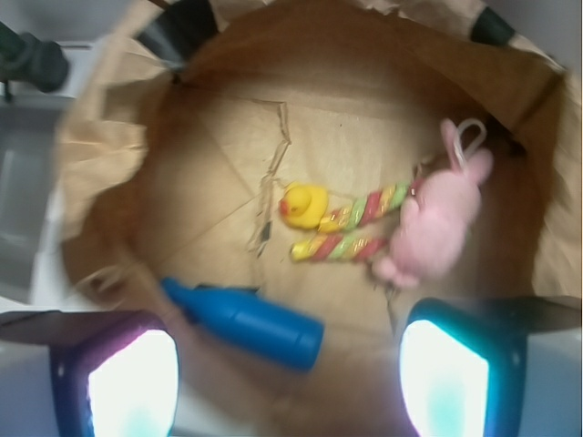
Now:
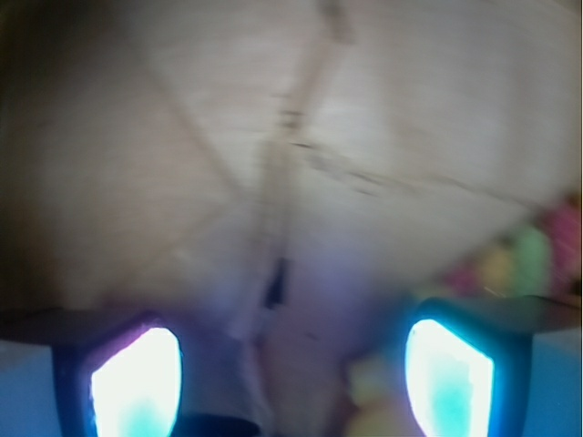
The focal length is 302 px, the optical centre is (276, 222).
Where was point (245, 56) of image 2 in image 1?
[235, 148]
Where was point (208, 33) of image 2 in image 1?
[221, 139]
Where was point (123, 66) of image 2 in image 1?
[189, 151]
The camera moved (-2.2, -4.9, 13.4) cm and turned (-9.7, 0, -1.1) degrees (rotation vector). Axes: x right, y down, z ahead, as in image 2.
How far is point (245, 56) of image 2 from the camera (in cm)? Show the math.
Match in image 1: (235, 148)
Lens distortion: small
With the camera's turn undone = (235, 148) rotated by (9.7, 0, 1.1) degrees = (235, 90)
Shift in y = 90 − 56 = 34 px
Pixels from centre = 90 − 222 = -132 px
Depth = (focal length × move down − pixels from centre × move ahead) ÷ shift = (302 × (-4.9) − (-132) × 13.4) ÷ 34 = (-1479.8 − (-1768.8)) ÷ 34 = 289 ÷ 34 = 8.5 cm
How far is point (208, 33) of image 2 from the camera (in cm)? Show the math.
Match in image 1: (221, 139)
Lens distortion: too large to triangulate
Depth ≈ 8.1 cm
